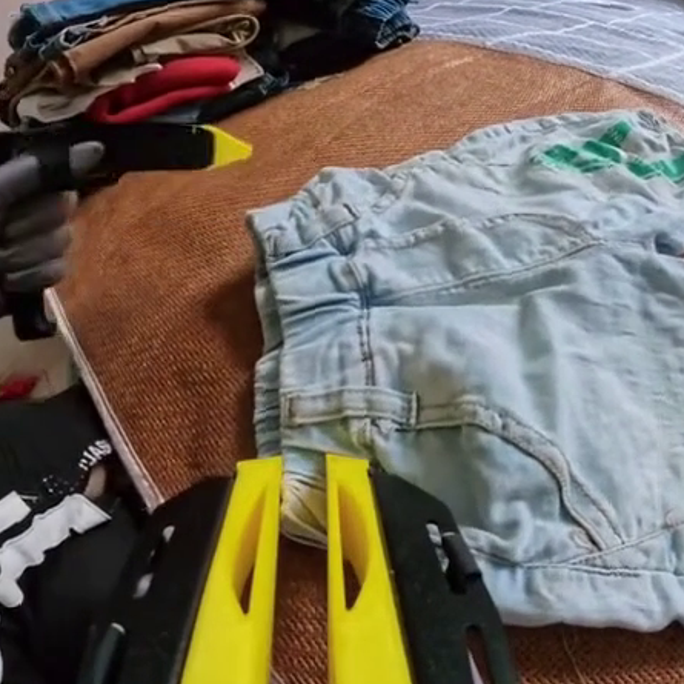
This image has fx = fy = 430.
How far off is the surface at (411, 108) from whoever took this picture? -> About 570 mm.
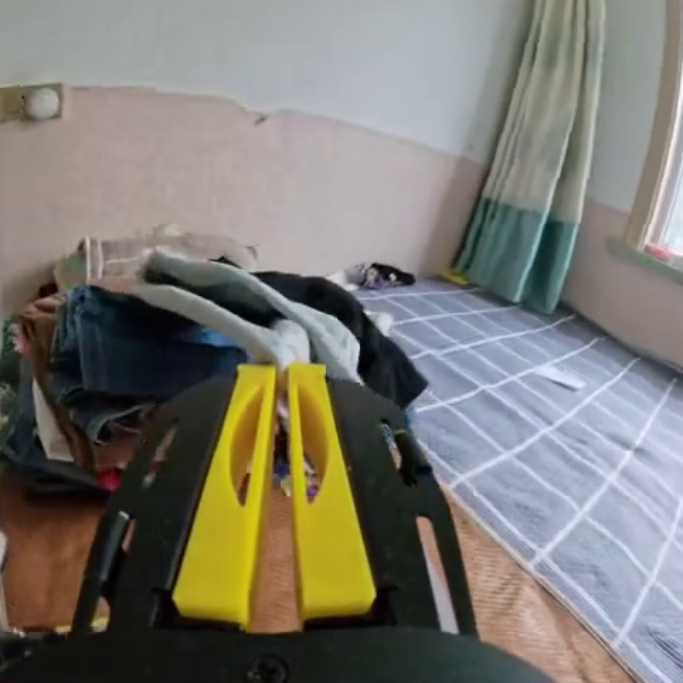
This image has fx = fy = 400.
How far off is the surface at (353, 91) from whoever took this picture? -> About 1459 mm.
